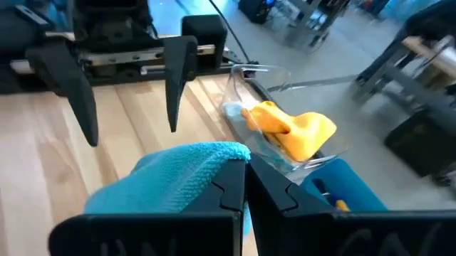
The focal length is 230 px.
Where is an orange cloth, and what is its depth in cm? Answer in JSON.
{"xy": [300, 132], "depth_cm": 40.8}
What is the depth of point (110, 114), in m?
0.426
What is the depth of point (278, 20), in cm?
351.0
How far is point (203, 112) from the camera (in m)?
0.519
